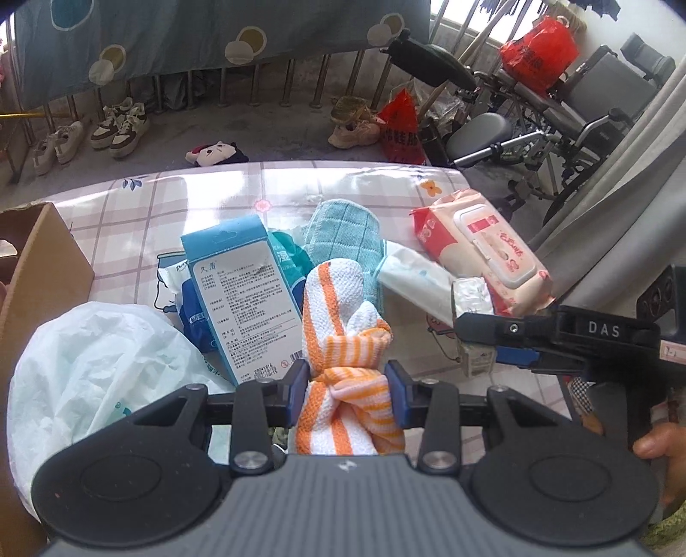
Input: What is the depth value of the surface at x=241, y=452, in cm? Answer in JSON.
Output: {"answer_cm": 6.3}
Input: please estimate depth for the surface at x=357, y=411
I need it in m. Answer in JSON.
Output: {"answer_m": 0.120}
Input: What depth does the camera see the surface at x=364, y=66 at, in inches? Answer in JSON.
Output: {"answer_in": 47.6}
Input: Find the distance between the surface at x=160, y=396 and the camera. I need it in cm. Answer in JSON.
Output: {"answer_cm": 15.4}
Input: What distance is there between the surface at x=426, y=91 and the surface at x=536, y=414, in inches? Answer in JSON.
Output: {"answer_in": 60.3}
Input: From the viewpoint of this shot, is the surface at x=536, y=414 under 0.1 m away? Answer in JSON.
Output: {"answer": true}
